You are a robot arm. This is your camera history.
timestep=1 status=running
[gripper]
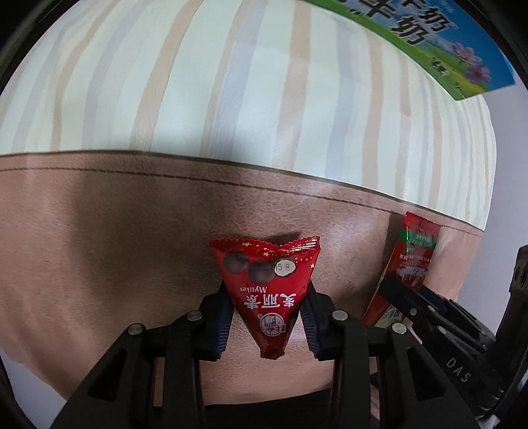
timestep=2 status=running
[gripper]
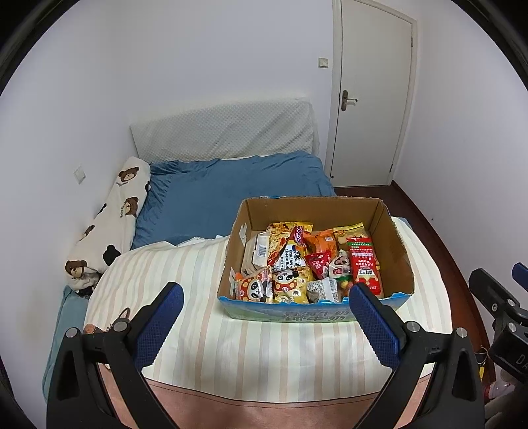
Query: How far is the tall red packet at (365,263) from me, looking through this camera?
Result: I'd estimate 381 mm.
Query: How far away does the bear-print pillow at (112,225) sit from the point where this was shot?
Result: The camera is 937 mm from the bear-print pillow at (112,225).
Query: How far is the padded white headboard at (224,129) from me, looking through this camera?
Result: About 1469 mm from the camera.
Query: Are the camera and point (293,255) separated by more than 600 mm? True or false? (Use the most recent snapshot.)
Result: False
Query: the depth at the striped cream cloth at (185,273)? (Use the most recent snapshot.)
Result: Looks like 436 mm.
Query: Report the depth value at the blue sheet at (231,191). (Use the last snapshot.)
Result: Close to 1279 mm.
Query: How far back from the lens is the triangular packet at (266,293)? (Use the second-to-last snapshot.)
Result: I'd say 88 mm.
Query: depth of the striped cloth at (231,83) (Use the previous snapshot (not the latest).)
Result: It's 93 mm away.
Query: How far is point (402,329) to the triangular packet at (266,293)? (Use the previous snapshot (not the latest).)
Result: About 63 mm apart.
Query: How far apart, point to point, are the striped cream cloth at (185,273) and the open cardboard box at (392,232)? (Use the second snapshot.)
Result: I get 473 mm.
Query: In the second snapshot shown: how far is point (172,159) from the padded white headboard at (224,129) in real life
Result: The distance is about 534 mm.
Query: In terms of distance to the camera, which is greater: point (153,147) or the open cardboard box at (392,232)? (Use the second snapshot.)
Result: The farther one is point (153,147).
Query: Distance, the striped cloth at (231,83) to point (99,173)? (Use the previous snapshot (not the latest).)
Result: That's roughly 95 mm.
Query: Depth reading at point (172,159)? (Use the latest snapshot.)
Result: Close to 1572 mm.
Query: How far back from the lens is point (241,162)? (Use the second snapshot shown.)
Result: The depth is 1519 mm.
